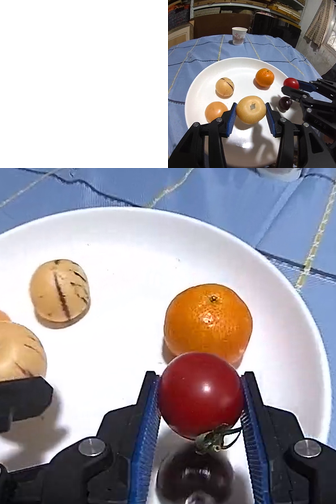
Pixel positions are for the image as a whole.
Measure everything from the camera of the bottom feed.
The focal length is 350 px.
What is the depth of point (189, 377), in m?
0.107
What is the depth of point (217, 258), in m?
0.234
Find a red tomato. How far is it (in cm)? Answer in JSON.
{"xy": [201, 394], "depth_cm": 10.4}
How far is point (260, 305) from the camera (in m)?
0.209
